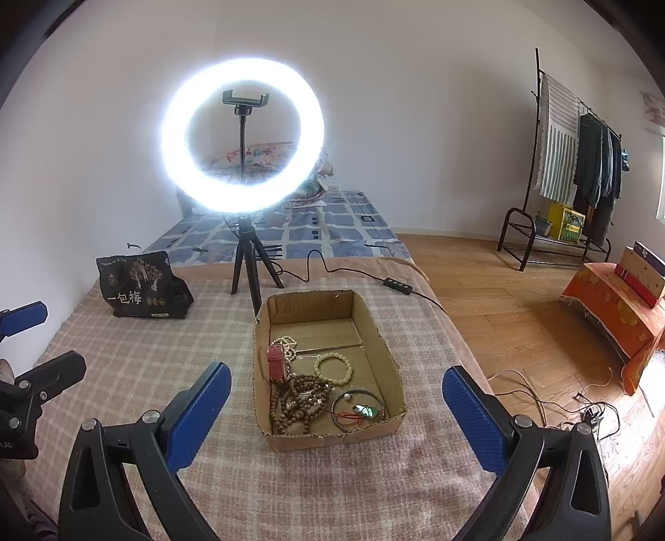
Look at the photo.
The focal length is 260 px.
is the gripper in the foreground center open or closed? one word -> open
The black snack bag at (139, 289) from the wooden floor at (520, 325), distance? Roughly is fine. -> It's about 141 cm.
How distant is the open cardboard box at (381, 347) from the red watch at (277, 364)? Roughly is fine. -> Roughly 15 cm in a straight line.
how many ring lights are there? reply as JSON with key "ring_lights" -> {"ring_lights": 1}
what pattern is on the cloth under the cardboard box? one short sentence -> It has a pale pinkish-beige checked pattern.
